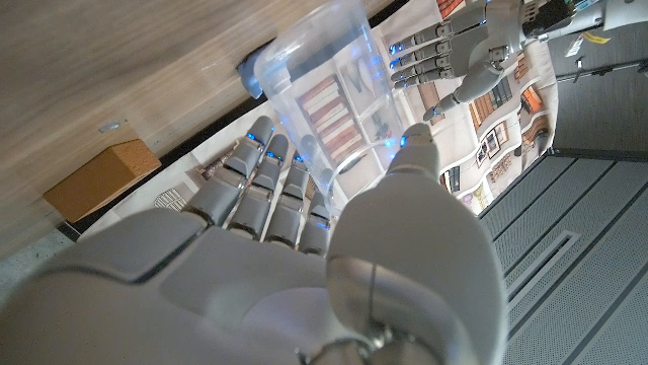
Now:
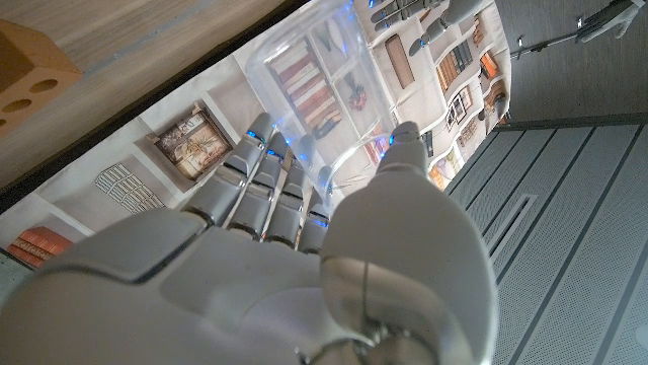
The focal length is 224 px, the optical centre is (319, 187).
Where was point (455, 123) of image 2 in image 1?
[486, 158]
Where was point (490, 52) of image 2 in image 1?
[535, 86]
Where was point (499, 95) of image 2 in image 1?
[541, 131]
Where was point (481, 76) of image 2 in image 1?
[521, 111]
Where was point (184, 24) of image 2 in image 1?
[233, 95]
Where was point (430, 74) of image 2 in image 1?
[462, 112]
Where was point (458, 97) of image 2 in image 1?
[492, 133]
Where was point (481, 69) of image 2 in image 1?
[522, 104]
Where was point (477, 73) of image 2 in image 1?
[516, 109]
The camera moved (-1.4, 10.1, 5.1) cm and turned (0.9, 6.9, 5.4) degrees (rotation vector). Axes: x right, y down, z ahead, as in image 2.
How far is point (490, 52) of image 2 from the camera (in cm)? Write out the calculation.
Same point in image 1: (535, 86)
Lens distortion: small, but non-square pixels can throw off triangulation
Estimated depth ≈ 98.8 cm
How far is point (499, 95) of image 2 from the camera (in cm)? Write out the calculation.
Same point in image 1: (541, 131)
Lens distortion: small, but non-square pixels can throw off triangulation
Estimated depth ≈ 106.0 cm
